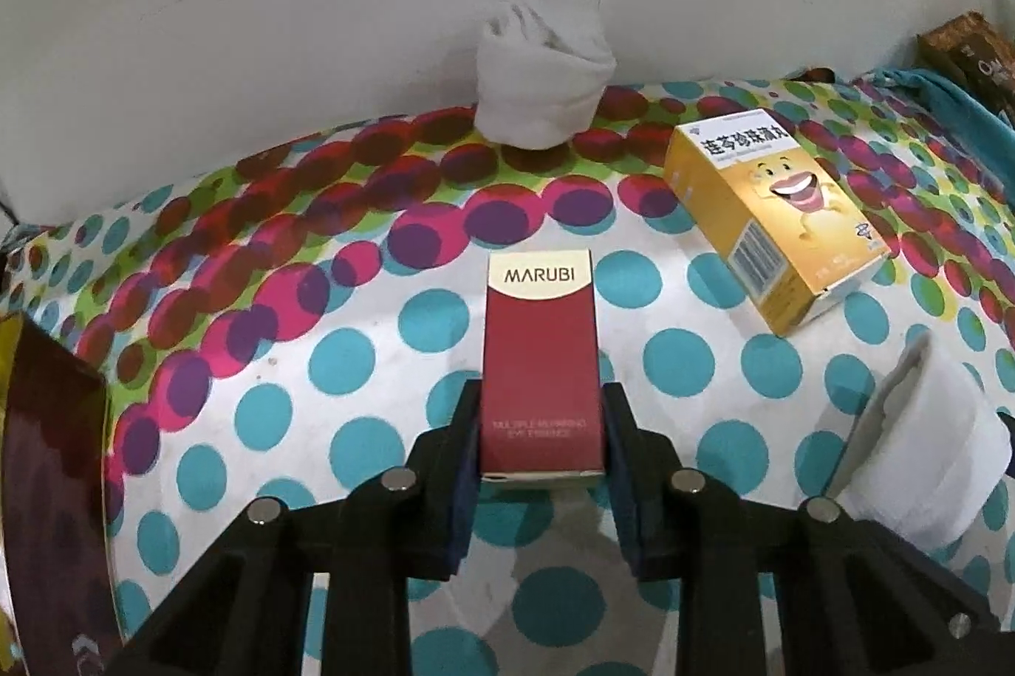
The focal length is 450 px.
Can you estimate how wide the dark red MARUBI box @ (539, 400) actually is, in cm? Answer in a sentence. The dark red MARUBI box @ (539, 400) measures 2.8 cm across.
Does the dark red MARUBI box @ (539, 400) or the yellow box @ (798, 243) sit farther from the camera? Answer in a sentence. Out of the dark red MARUBI box @ (539, 400) and the yellow box @ (798, 243), the one further from the camera is the yellow box.
